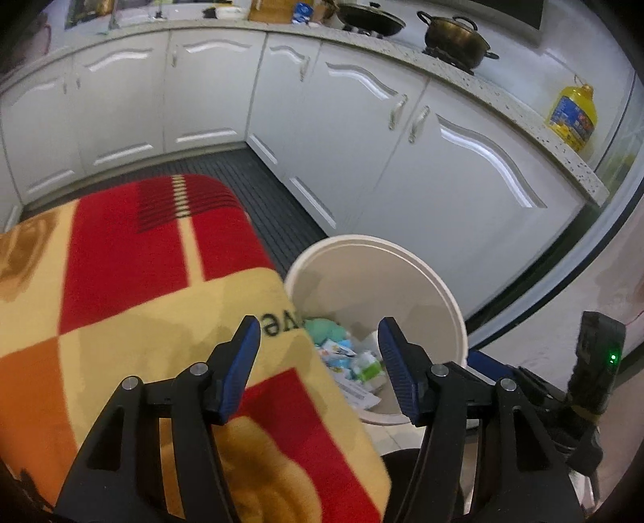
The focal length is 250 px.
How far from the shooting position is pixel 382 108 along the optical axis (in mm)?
553

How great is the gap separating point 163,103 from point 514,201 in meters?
1.331

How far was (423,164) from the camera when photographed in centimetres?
52.9

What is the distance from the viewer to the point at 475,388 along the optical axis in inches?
2.61

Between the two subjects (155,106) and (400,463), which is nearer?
(400,463)

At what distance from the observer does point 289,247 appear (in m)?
0.899

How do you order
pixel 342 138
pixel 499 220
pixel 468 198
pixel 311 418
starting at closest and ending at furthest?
pixel 311 418
pixel 499 220
pixel 468 198
pixel 342 138

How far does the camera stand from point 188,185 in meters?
0.238

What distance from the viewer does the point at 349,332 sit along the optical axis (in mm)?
524

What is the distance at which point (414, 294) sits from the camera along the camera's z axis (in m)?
0.391

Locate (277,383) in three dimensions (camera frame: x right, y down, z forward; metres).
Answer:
(-0.027, 0.077, 0.145)

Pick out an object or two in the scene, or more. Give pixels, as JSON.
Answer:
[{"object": "yellow oil bottle", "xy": [571, 117]}]

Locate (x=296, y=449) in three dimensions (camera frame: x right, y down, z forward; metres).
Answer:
(-0.013, 0.115, 0.121)

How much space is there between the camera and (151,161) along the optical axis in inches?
38.45

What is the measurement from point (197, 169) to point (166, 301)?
1149mm

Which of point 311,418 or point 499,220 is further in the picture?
point 499,220

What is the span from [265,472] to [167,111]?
1297 mm

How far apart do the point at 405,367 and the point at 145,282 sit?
0.181 m
